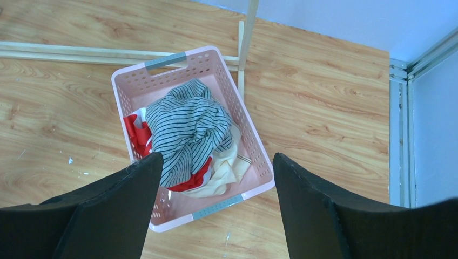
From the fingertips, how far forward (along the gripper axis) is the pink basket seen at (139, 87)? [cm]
29.0 cm
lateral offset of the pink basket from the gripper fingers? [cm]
left 17.6 cm
